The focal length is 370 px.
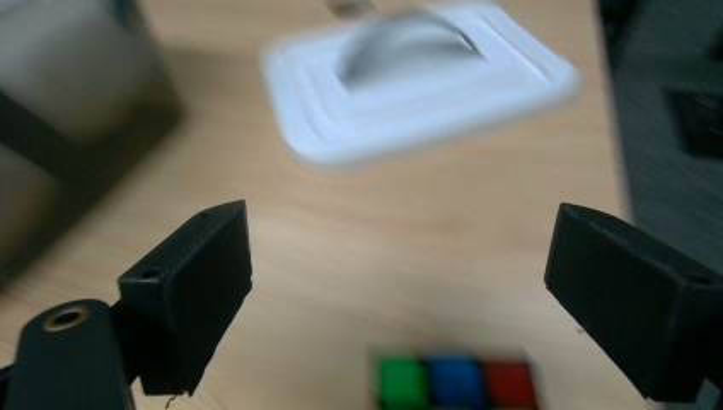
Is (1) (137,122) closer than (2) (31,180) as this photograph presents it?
No

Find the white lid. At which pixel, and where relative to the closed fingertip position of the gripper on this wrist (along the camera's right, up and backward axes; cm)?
[418,77], offset (4.1, 11.7, -21.0)

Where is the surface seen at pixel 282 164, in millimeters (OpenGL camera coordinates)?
(-58, 29, -274)

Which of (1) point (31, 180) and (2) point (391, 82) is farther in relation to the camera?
(2) point (391, 82)

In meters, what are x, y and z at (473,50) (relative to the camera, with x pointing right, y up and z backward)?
(0.104, 0.142, -0.341)

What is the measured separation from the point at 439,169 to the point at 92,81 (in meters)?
0.227

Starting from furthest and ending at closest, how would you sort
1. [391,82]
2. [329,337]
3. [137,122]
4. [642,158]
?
[642,158] → [391,82] → [137,122] → [329,337]

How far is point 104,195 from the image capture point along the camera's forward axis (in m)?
0.268

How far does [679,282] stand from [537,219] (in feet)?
0.580

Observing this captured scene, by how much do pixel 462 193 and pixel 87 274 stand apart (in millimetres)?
243

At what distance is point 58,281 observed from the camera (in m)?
0.228

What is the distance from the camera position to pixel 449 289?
20.5 cm

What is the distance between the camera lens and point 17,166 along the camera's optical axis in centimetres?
20.7

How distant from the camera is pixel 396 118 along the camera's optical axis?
0.294m

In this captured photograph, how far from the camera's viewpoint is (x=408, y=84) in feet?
1.043

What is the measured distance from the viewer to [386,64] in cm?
33.4

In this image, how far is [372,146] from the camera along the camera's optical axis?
0.276 m

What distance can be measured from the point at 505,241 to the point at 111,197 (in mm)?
273

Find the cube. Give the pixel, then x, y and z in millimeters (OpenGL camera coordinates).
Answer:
[457,380], at (33, -60, -126)
